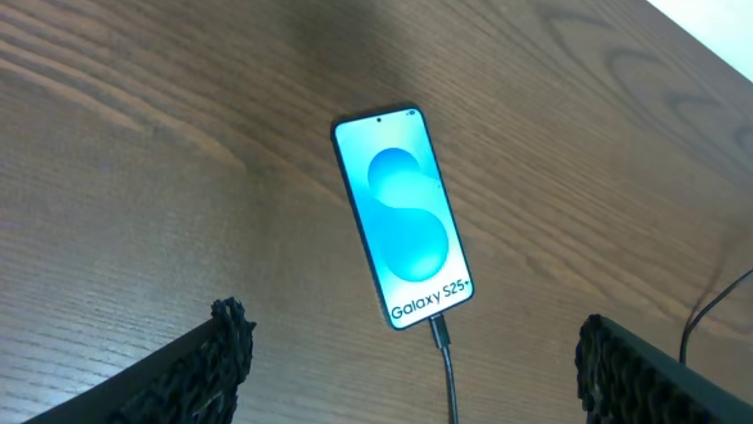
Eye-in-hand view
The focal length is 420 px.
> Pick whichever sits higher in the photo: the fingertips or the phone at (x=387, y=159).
The phone at (x=387, y=159).
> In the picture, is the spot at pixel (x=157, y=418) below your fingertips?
Yes.
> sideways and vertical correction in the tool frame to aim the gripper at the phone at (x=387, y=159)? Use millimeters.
Left 20 mm, down 42 mm.
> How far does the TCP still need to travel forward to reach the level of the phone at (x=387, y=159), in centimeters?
21.9 cm.
